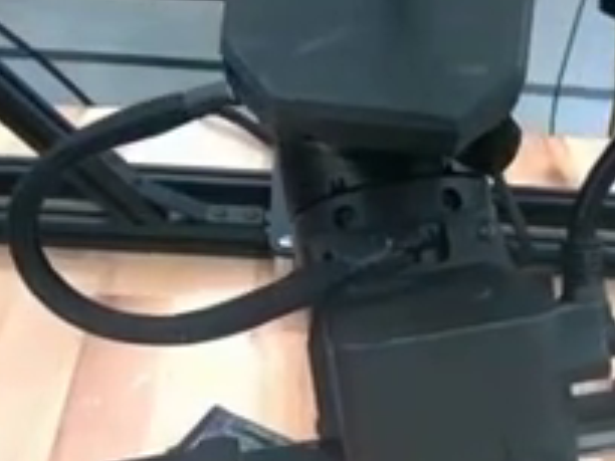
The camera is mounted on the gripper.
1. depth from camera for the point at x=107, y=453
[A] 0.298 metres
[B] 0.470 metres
[B] 0.470 metres
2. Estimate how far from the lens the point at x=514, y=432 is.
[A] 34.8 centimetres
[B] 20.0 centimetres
[B] 20.0 centimetres
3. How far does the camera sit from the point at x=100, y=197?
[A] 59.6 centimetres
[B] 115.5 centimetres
[A] 59.6 centimetres
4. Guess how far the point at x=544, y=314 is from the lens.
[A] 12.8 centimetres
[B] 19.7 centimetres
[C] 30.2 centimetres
[B] 19.7 centimetres
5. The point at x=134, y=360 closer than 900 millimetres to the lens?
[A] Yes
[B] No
[A] Yes
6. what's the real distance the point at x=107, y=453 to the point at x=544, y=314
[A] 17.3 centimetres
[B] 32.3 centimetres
[B] 32.3 centimetres
